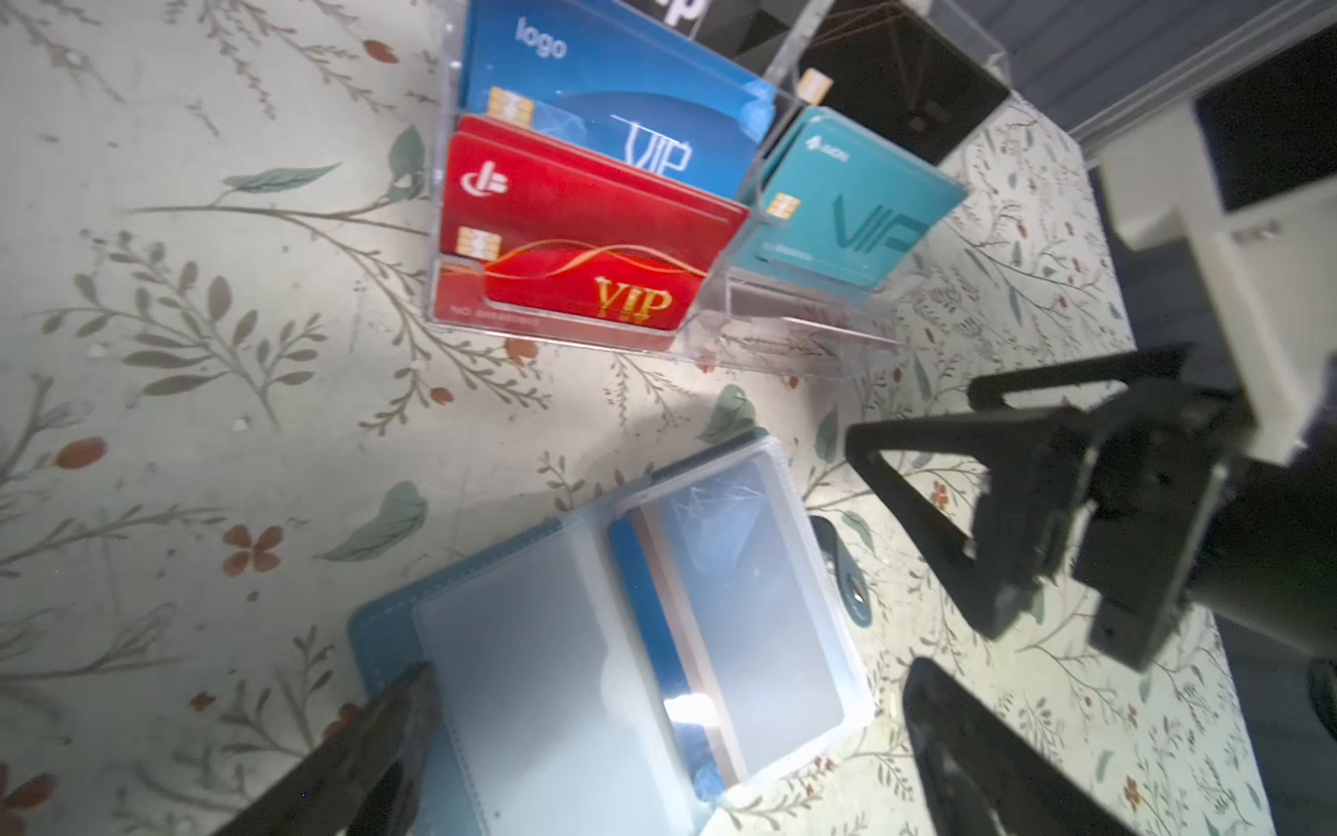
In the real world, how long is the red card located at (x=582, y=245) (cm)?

Estimated 8.3 cm.

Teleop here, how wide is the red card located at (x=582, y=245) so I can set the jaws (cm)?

roughly 4.8 cm

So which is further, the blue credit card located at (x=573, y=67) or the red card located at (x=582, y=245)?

That's the red card.

